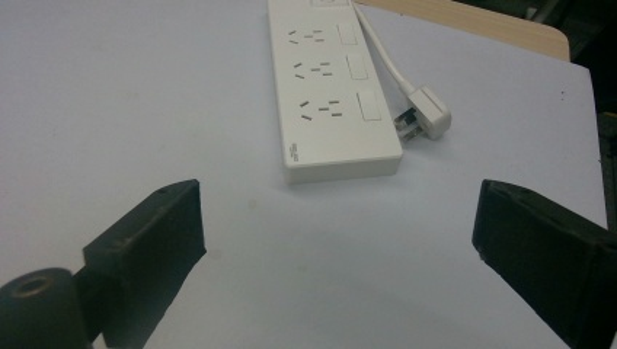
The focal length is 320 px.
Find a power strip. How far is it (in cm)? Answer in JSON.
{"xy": [341, 143], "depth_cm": 23.0}
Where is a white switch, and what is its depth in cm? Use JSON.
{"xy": [367, 101], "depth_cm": 25.0}
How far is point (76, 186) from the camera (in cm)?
23.1
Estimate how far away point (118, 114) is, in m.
0.27
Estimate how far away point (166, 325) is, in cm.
18.7
